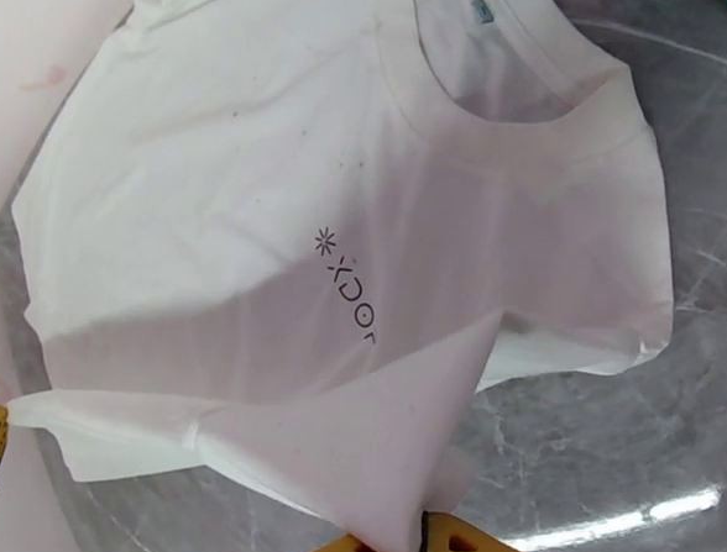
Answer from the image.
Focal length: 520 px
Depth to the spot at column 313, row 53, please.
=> About 0.313 m.
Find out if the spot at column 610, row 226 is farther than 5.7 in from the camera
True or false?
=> true
